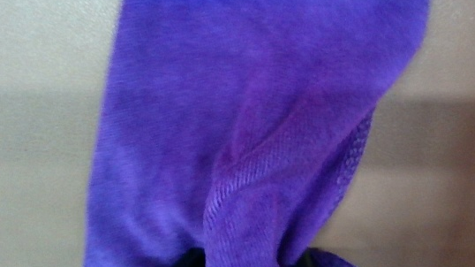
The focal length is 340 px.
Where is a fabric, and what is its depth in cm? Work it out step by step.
Pixel: (259, 128)
Opposite edges: (103, 99), (363, 150)
Apparent size = sqrt((363 - 103)^2 + (150 - 99)^2) = 265 px
Real size: about 10.3 cm
Distance = focal length * real size / apparent size = 340 * 10.3 / 265 = 13.2 cm
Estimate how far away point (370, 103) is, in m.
0.128
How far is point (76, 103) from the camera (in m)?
0.140
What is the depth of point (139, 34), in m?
0.127
